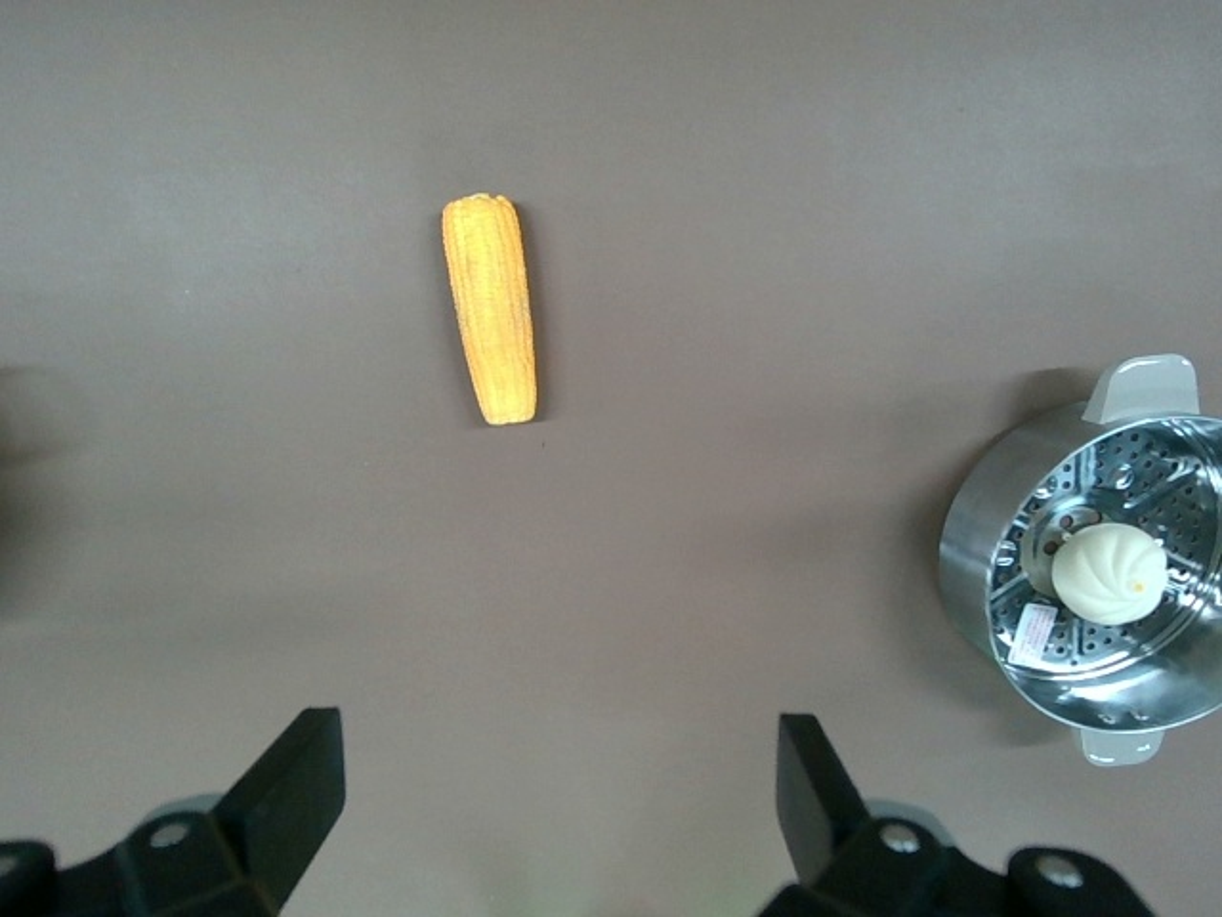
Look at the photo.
Q1. If the steel steamer bowl seen at [1138, 476] gets towed away from the middle of the image, which side goes last, left or right?
(a) left (b) right
A1. (a)

Q2. Moving sideways, through which edge could the steel steamer bowl seen at [1138, 476] leave the frame only after the longer trip: right or left?
(a) left (b) right
A2. (a)

